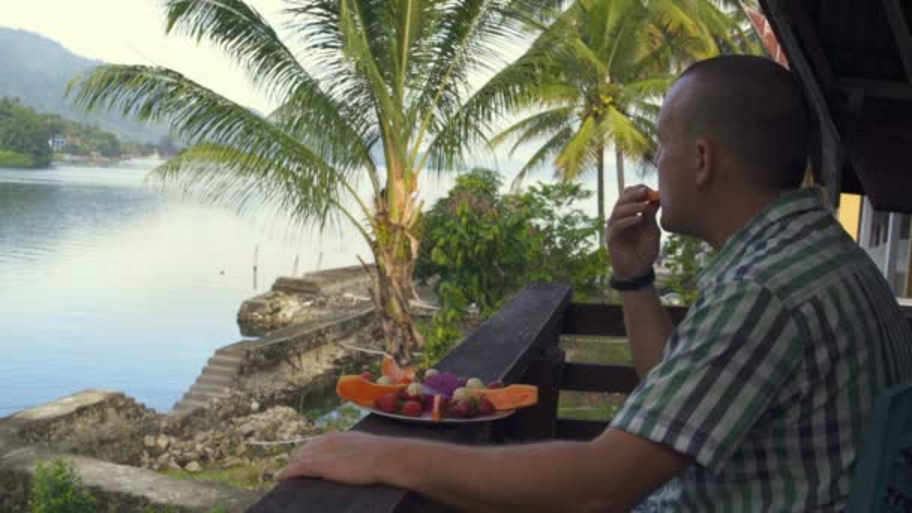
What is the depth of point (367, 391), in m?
1.56
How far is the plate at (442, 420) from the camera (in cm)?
150.1
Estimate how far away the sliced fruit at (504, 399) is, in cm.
158.7
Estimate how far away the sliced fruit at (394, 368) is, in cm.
170.9
